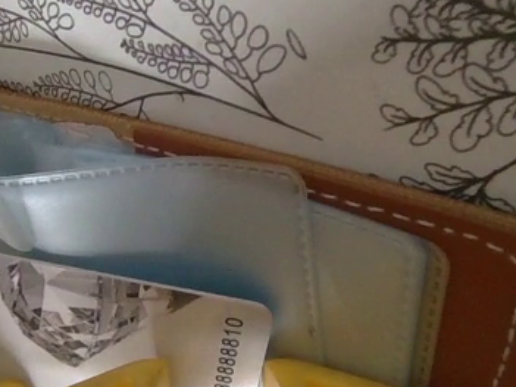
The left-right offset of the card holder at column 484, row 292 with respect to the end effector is 1.2 in right.
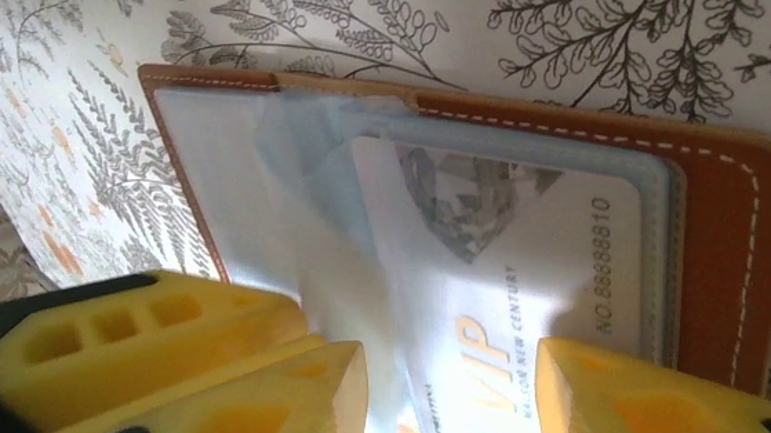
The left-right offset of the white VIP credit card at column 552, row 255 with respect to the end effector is 0.6 in right.
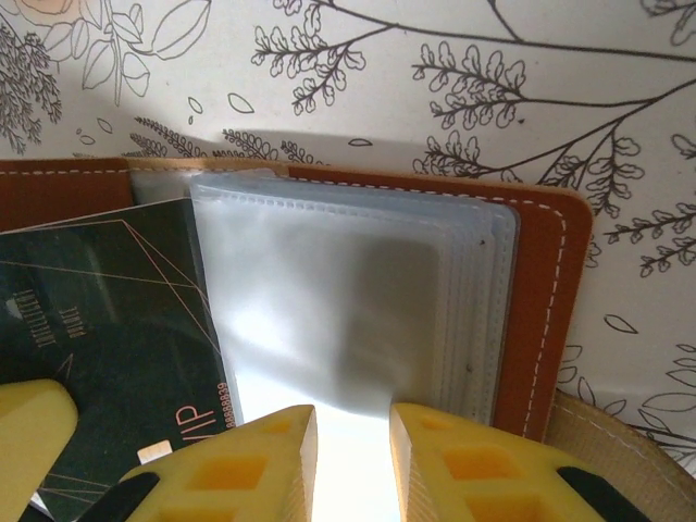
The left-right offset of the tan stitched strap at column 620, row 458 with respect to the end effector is 2.0 in right.
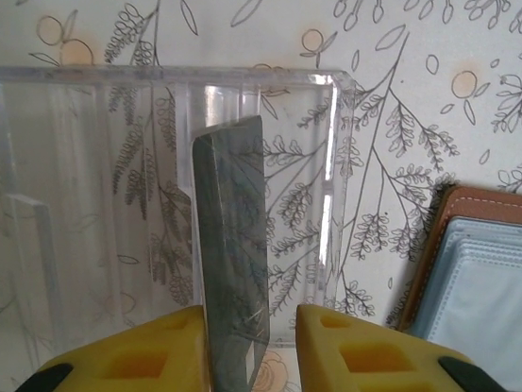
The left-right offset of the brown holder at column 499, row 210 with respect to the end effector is 3.5 in right.
